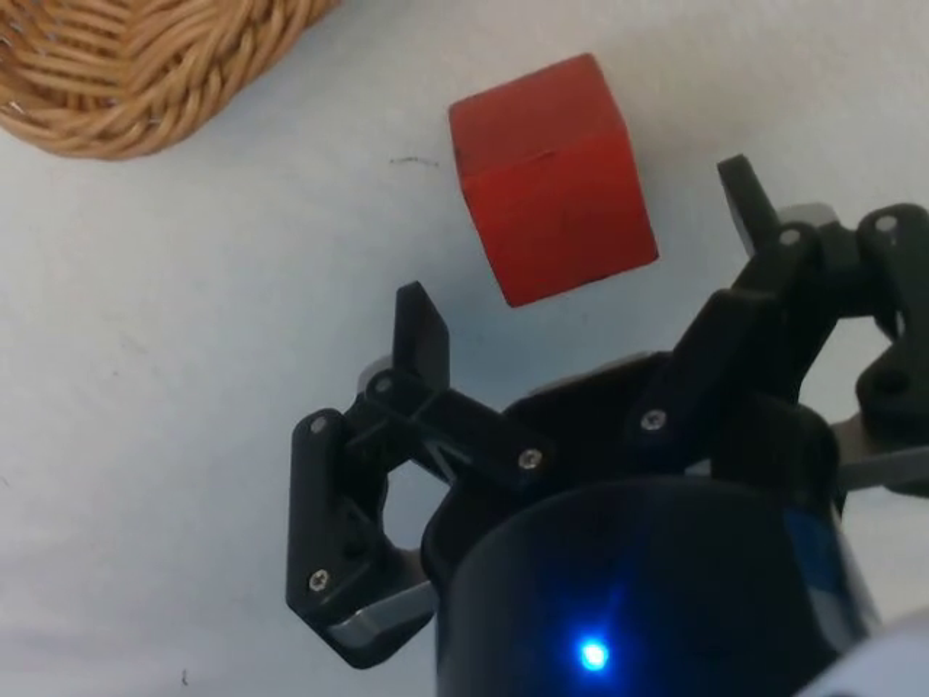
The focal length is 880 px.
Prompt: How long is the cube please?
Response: 0.067 metres

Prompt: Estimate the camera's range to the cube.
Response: 0.246 metres

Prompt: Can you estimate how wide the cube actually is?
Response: 0.047 metres

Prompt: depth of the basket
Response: 0.214 metres

